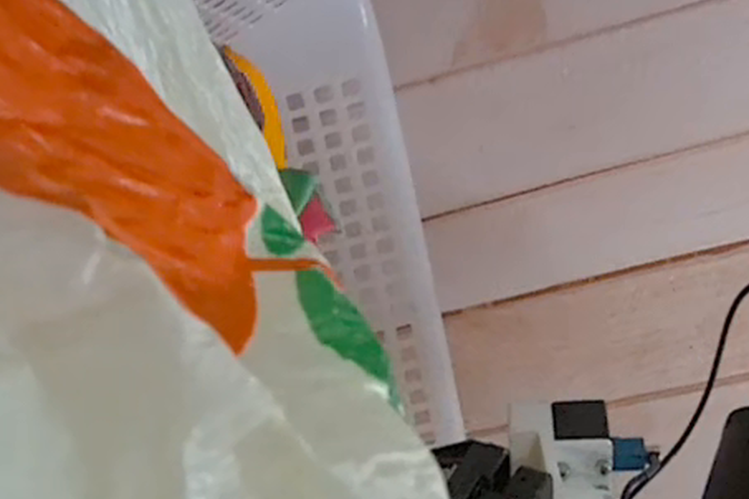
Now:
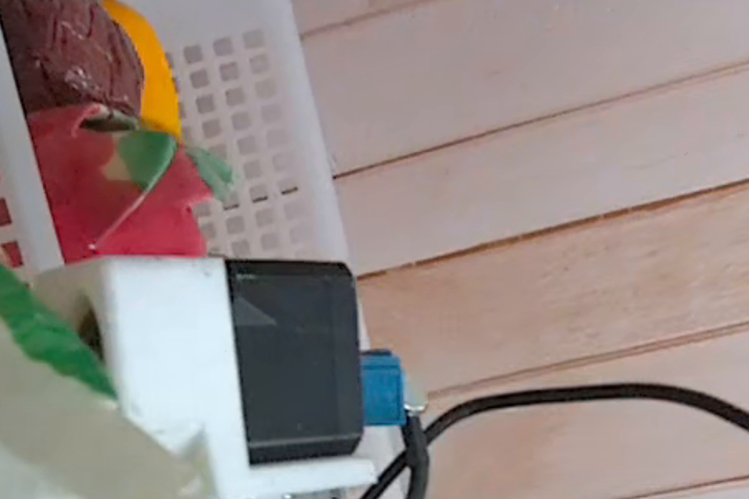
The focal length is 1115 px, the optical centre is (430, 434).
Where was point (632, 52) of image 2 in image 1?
[698, 107]
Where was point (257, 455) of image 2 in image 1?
moved
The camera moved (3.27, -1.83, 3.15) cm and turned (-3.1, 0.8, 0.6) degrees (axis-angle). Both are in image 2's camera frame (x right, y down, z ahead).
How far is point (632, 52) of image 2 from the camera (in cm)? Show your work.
Match in image 1: (698, 107)
Lens distortion: small, but non-square pixels can throw off triangulation
Depth ≈ 54.9 cm
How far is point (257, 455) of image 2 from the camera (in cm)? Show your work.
Match in image 1: it moved, so can't triangulate
Depth ≈ 17.4 cm
